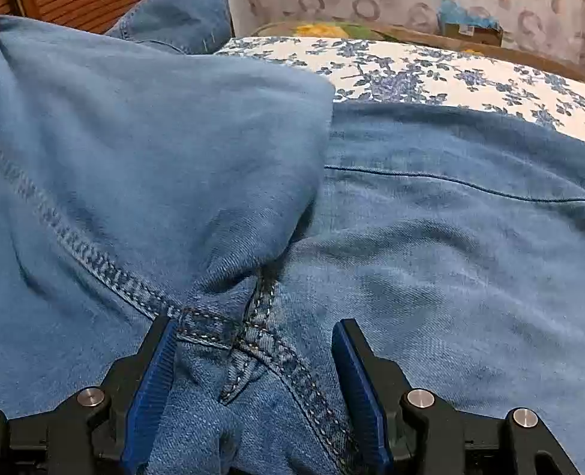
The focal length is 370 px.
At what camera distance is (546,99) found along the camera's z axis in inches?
10.48

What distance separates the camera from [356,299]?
0.510ft

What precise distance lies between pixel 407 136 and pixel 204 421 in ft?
0.68

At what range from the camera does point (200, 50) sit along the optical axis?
0.39 meters

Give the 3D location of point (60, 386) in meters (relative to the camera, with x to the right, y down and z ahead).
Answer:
(-0.091, 0.061, 0.122)

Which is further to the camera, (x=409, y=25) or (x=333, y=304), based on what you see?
(x=409, y=25)

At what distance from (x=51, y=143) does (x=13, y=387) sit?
14.0 cm

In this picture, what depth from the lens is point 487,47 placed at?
1127 millimetres

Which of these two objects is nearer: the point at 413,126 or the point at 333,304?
the point at 333,304

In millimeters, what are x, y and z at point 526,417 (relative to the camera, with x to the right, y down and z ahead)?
(57, 42, 69)

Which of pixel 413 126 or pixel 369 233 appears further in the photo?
pixel 413 126

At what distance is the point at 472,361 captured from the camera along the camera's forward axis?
126 millimetres

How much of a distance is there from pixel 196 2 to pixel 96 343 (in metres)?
0.44

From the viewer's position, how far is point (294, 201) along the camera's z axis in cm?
17.0

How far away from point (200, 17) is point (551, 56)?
6.378 feet

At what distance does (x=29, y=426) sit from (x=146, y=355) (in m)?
0.04

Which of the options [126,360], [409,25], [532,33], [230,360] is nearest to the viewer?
[126,360]

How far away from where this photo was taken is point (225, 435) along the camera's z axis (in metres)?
0.11

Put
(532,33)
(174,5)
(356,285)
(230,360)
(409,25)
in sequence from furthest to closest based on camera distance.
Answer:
(409,25) > (532,33) > (174,5) > (356,285) > (230,360)

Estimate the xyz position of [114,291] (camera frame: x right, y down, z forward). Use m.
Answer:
(-0.076, 0.024, 0.148)

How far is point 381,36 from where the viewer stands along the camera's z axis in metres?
1.18

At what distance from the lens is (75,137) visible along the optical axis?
0.19m

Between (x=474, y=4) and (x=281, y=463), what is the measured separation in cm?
212.0
